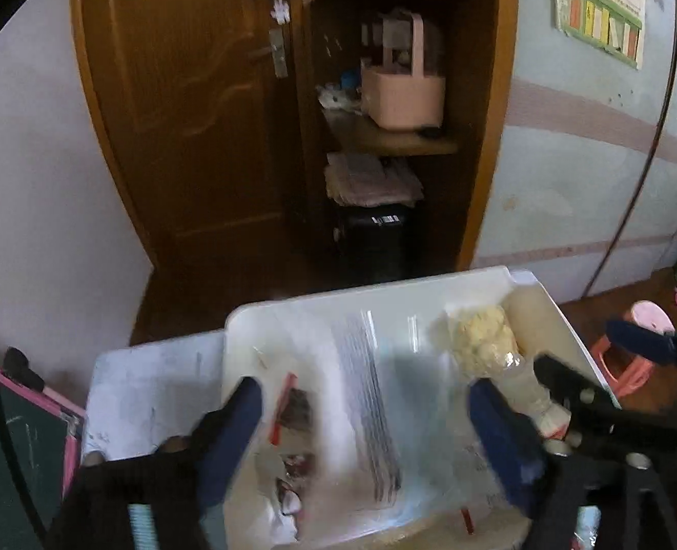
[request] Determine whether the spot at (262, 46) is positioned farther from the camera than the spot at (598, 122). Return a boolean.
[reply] true
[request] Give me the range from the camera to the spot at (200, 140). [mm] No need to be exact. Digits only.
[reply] 1091
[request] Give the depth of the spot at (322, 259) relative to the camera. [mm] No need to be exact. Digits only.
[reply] 1447
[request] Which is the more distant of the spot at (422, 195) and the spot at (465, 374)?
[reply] spot at (422, 195)
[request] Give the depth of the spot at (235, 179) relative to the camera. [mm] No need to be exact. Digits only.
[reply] 1238
